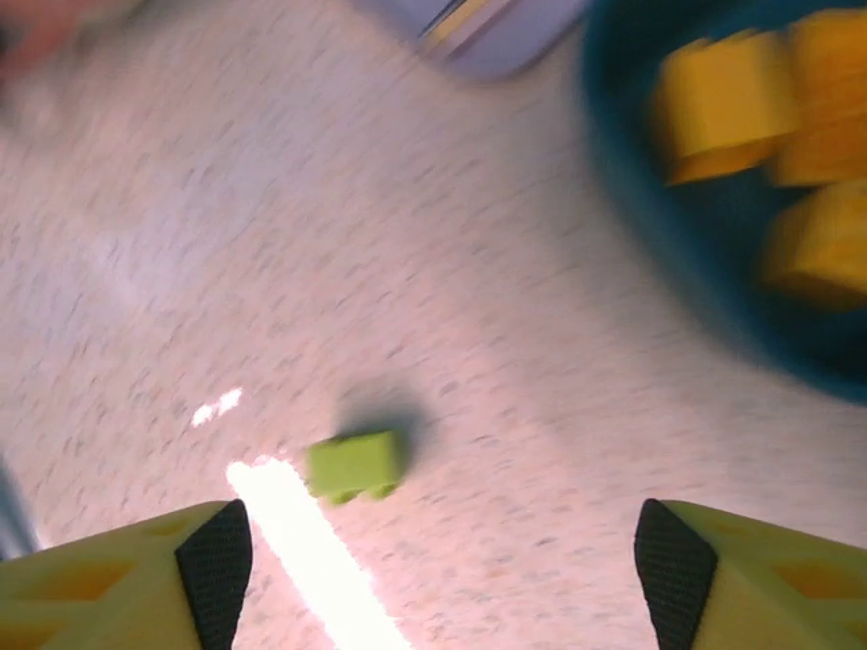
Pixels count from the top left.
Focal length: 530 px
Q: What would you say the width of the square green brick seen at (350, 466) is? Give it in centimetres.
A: 2.1 cm
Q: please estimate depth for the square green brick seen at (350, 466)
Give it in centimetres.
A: 19.6 cm
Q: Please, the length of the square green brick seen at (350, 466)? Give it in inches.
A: 1.4 in
